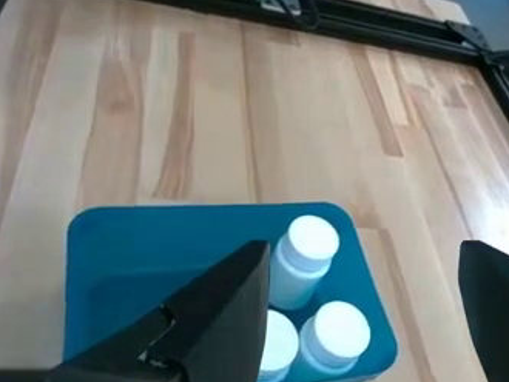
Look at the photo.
axial distance tip to the basket near [147, 259] = 210 mm
L/R of the basket near [147, 259] w.r.t. gripper = left
